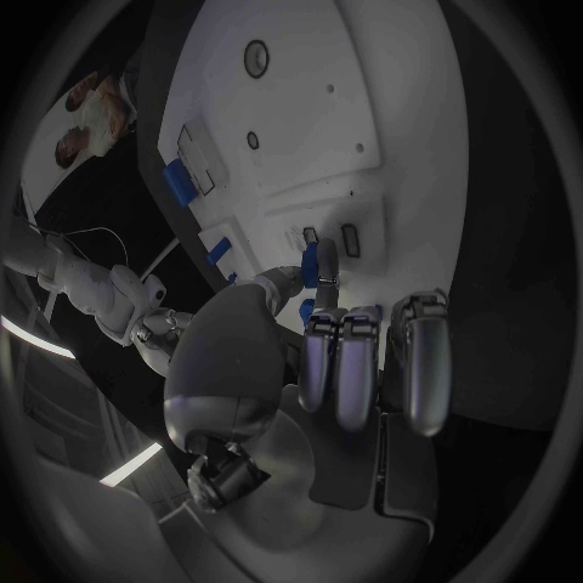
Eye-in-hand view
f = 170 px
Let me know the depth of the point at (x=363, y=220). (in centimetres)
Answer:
Looks like 10.0 centimetres.
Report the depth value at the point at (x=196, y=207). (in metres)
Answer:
Looks like 0.252 metres.
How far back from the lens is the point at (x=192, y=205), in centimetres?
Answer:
Close to 25.8 centimetres.
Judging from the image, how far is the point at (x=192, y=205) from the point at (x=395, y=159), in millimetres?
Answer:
Around 317 millimetres.
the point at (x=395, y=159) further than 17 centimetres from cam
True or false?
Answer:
false
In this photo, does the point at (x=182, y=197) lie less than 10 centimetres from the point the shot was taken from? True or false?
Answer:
false
